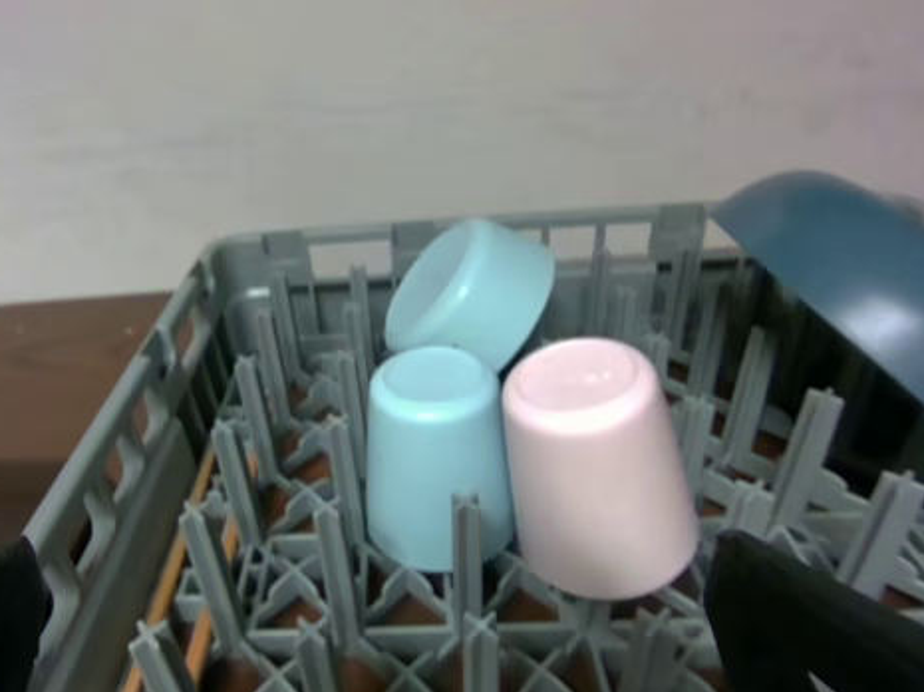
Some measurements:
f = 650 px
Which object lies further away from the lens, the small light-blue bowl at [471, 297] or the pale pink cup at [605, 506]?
The small light-blue bowl lies farther out.
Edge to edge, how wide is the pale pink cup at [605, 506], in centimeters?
About 6.3 centimeters, judging by the image.
